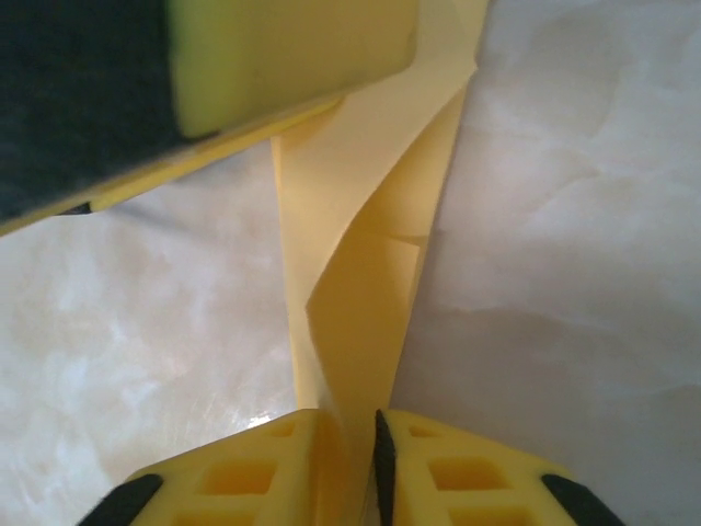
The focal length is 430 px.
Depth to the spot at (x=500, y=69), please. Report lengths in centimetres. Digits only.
9.1
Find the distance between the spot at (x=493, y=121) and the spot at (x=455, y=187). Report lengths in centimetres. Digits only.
1.6
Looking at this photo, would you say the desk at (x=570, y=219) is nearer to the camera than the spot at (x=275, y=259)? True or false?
True
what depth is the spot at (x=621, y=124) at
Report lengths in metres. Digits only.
0.081
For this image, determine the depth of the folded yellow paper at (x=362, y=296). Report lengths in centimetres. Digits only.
9.6
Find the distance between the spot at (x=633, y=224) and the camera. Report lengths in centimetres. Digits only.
7.9
